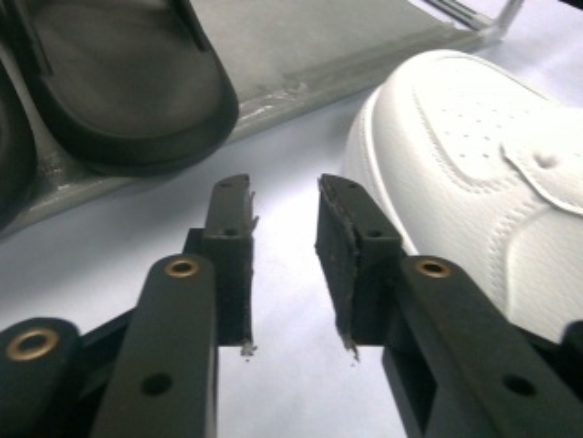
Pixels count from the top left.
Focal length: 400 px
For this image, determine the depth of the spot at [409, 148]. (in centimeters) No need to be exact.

16 centimeters

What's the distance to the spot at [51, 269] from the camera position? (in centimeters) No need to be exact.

15 centimeters

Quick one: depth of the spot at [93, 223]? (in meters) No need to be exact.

0.17 meters

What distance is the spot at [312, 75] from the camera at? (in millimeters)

254 millimeters

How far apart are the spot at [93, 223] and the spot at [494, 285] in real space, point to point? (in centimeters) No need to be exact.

16 centimeters

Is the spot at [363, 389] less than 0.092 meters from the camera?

no

